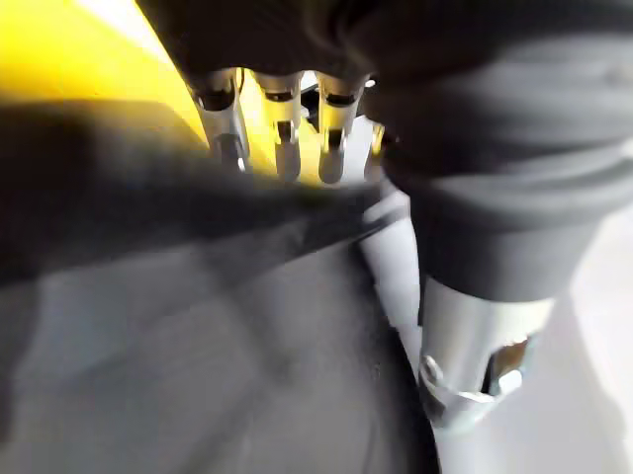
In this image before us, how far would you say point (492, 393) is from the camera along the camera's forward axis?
0.241ft

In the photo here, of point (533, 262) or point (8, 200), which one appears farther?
point (8, 200)

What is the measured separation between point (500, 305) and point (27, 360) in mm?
181

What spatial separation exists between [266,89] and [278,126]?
24 mm

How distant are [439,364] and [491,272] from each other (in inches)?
1.18

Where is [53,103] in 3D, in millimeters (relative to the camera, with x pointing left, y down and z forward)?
(152, -80, 167)

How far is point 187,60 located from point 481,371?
0.401ft

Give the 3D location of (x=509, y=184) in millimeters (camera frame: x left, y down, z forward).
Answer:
(-32, -11, 52)

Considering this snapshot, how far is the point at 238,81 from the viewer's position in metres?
0.136

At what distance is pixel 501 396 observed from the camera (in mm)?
72

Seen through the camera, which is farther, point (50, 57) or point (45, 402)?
point (50, 57)

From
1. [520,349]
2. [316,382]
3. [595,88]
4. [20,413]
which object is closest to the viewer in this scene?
[595,88]

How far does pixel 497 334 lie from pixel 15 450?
6.83 inches

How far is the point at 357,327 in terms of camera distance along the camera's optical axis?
19.6 centimetres

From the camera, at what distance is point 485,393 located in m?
0.074

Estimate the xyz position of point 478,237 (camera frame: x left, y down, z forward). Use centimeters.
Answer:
(-3.0, -0.2, 5.8)

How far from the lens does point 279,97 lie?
5.50 inches

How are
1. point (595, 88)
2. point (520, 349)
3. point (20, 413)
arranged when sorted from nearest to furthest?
point (595, 88) → point (520, 349) → point (20, 413)

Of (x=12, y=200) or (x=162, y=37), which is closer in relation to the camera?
(x=162, y=37)

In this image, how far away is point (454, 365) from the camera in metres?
0.074

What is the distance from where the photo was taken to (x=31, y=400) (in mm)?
119

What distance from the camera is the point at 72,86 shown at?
17.5 cm
